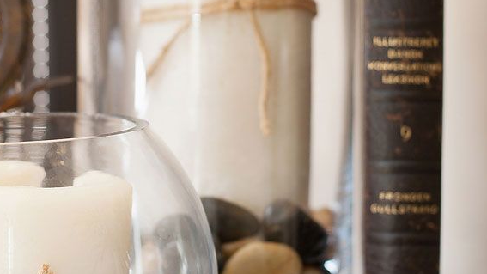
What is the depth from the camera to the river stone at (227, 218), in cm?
59.3
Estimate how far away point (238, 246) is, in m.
0.595
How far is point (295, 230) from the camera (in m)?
0.608
